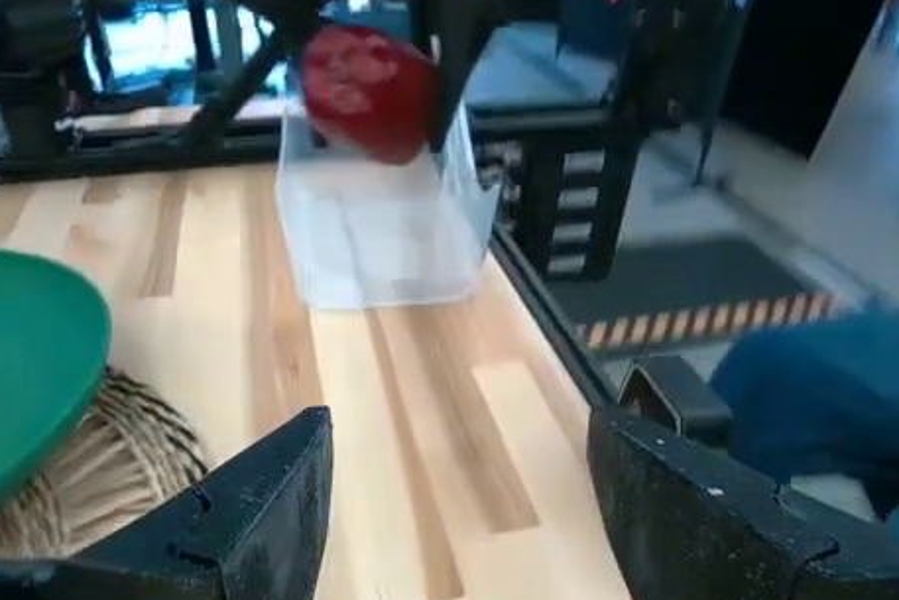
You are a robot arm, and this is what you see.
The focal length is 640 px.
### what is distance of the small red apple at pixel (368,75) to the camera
I'd say 27.9 centimetres.

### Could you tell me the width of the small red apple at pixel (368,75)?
About 6.1 centimetres.

